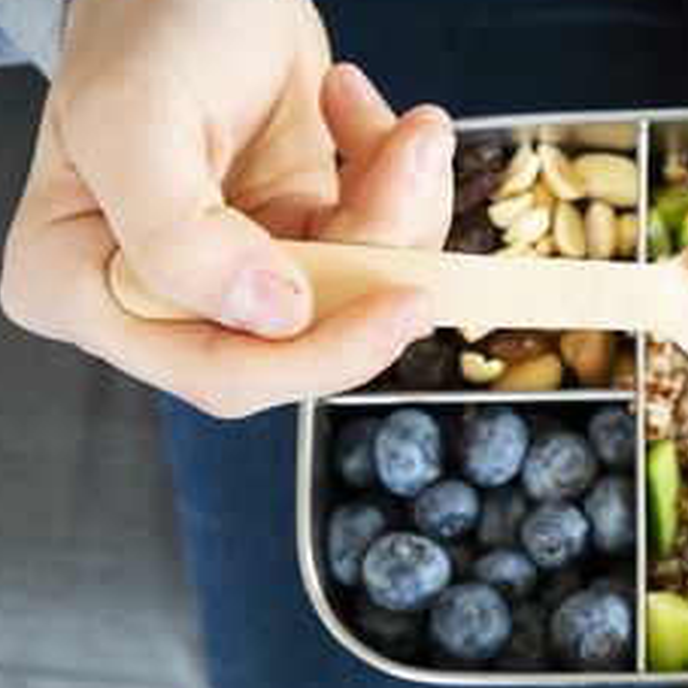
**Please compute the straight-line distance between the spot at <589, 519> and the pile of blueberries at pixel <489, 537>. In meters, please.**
roughly 0.022 m

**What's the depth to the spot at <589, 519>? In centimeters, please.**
roughly 46.1 cm

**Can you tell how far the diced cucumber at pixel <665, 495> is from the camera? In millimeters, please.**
roughly 457 mm

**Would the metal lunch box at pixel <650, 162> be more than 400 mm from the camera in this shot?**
yes

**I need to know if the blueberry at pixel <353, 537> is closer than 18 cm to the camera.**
no

